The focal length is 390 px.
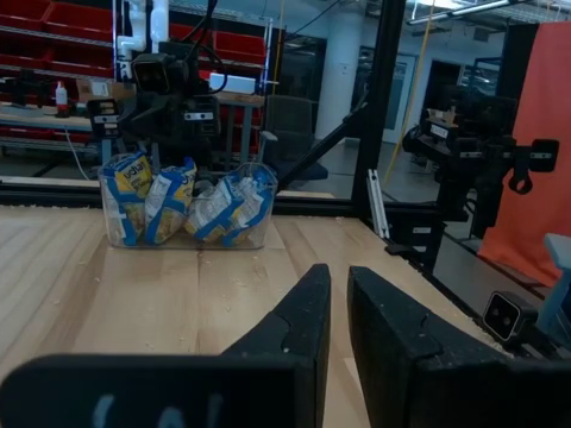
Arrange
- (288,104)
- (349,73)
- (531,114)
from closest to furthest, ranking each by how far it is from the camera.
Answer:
(531,114), (288,104), (349,73)

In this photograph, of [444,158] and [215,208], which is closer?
[215,208]

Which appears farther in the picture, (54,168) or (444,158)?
(54,168)

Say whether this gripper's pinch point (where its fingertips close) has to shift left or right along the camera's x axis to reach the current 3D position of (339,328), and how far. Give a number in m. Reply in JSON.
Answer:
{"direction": "right", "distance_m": 0.045}

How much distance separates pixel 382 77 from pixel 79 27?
387.2 cm

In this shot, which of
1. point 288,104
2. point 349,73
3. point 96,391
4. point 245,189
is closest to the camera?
point 96,391

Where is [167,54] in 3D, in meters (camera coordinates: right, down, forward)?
(-0.174, -0.237, 0.582)

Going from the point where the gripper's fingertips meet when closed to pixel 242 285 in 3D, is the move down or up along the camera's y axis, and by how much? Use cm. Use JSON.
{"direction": "down", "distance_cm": 7.3}

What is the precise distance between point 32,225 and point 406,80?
4.846 metres

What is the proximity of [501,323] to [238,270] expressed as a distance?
34.0 centimetres

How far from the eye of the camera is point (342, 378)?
35.6cm

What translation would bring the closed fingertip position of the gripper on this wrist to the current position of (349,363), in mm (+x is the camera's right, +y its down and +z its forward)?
(47, 128, 269)

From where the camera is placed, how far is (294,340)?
0.210 ft

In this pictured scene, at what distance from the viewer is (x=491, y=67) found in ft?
14.916

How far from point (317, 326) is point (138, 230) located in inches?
21.83

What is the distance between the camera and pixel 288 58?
15.549ft

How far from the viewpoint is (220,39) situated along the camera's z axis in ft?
15.485

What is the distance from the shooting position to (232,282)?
1.671ft

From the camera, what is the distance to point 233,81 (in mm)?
2740

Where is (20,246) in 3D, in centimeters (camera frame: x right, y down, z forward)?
(-36.0, 4.5, 54.3)

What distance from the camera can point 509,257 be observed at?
2857 mm

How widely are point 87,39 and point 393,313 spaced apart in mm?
4370

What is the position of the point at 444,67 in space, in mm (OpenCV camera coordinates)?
(1983, -1833, 4685)

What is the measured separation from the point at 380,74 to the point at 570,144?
206.1 cm

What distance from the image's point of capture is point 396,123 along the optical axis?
481.8 centimetres

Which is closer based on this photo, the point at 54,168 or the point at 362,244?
the point at 362,244

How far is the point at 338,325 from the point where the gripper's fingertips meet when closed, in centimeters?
35.0
